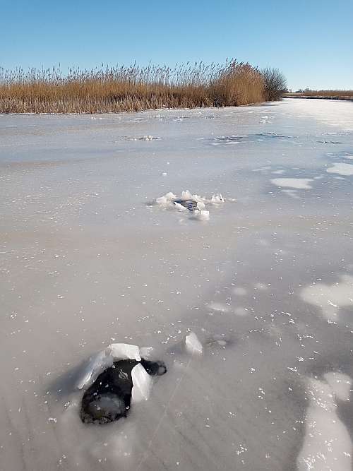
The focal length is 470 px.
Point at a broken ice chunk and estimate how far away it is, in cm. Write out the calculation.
Position in the image: (140, 383)
Edges: (140, 363), (140, 400)
Size in the image = 400 - 363 = 37 px
Physical size ≈ 20.0 cm
Distance = focal length * physical size / size in the image = 470 * 20.0 / 37 = 254.1 cm
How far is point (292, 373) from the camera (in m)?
2.645
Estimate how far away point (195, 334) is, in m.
2.937
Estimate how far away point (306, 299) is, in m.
3.331
